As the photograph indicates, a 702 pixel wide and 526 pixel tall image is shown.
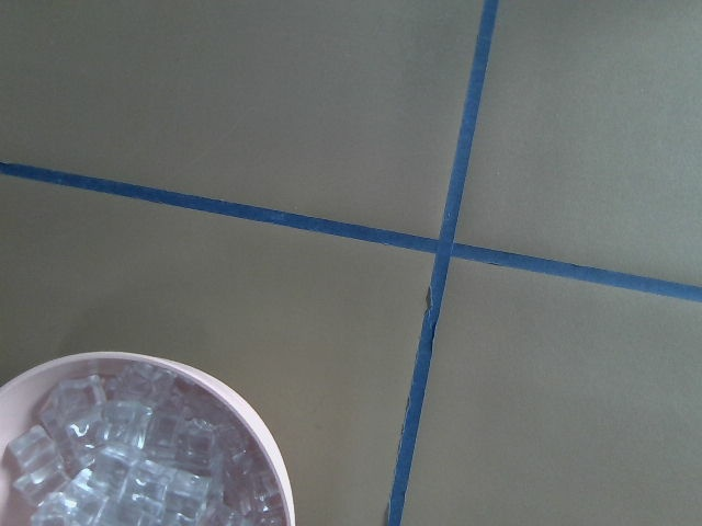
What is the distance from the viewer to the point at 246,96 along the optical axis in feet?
1.223

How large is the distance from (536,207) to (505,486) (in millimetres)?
191

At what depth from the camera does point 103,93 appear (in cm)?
38.1

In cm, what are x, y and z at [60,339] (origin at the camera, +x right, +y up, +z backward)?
(-21.4, -5.7, -37.2)

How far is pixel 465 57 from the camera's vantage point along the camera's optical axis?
0.362m

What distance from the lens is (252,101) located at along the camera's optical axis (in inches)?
14.65

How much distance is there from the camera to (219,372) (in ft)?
1.186

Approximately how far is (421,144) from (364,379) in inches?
6.74

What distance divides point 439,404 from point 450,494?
6.1 cm

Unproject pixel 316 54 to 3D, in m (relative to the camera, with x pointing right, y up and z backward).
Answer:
(-0.026, 0.151, -0.370)

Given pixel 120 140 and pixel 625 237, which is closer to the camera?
pixel 625 237

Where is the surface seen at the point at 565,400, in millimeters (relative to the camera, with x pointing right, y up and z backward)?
(144, -94, -343)

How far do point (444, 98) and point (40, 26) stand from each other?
31.5cm

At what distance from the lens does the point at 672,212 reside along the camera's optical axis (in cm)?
34.5

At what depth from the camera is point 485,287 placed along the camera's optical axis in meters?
0.352

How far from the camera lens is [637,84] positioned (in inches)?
13.84

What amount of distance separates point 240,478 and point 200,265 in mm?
148

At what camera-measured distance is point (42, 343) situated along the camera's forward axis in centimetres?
37.3

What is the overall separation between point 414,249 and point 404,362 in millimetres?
79

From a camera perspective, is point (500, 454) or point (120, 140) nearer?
point (500, 454)

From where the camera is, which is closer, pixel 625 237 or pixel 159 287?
pixel 625 237
